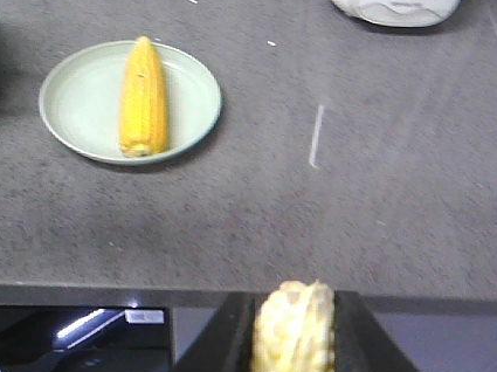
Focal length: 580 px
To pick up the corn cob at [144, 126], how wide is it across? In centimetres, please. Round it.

5 cm

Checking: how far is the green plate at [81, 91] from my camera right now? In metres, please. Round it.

0.67 m

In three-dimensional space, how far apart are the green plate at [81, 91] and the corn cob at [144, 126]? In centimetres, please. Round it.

11 cm

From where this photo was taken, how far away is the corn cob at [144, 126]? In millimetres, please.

618 mm

